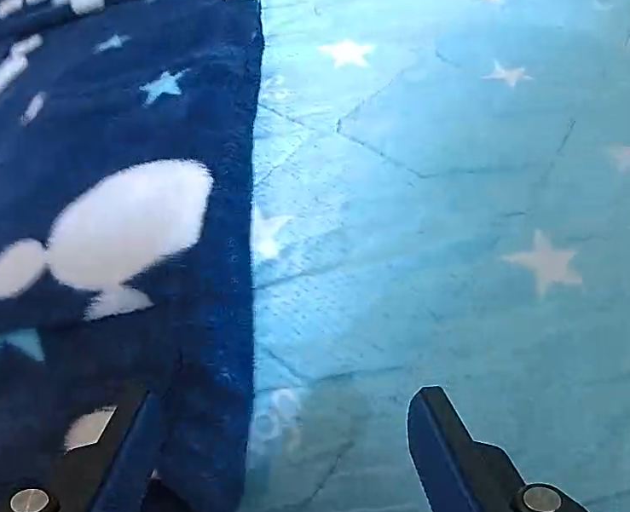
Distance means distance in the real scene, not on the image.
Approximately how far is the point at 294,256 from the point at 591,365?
0.110m

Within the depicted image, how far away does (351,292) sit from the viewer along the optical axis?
0.178 meters

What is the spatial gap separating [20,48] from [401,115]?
0.990 feet

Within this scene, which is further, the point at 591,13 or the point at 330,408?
the point at 591,13

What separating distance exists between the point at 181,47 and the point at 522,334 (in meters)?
0.222

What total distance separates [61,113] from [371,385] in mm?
204

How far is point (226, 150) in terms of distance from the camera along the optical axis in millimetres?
203

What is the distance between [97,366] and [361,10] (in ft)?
0.955

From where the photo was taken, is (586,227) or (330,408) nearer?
(330,408)

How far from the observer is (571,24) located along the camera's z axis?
12.54 inches

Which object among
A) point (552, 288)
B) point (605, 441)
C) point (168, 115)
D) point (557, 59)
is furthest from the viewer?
point (557, 59)

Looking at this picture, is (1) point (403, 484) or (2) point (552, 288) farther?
(2) point (552, 288)

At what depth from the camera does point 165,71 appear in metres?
0.244

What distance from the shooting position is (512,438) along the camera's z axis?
5.57 inches

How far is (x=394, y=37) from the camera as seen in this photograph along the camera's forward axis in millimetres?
311

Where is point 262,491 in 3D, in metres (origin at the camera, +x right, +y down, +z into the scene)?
(-0.015, 0.070, 0.145)

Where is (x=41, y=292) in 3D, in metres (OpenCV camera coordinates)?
(-0.097, 0.013, 0.169)

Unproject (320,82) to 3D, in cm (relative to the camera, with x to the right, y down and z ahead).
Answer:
(0.4, -9.1, 26.5)

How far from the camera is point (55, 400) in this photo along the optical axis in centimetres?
14.7

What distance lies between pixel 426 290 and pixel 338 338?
0.114 ft

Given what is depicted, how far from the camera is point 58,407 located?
0.477 ft

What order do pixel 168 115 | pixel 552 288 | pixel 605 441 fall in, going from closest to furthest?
pixel 605 441 → pixel 552 288 → pixel 168 115

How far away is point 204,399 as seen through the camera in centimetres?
14.4
